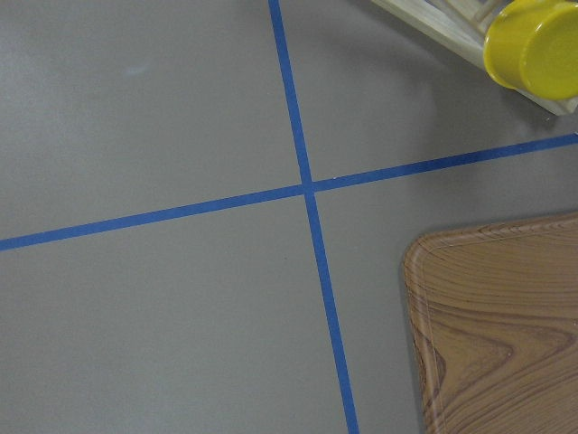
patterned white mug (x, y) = Not found
pixel of the yellow mug = (534, 47)
